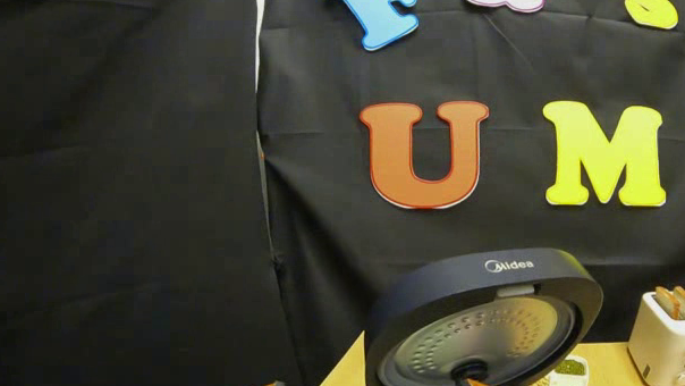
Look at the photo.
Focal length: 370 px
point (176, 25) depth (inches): 28.5
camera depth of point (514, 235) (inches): 31.0
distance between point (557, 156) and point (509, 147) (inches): 4.8
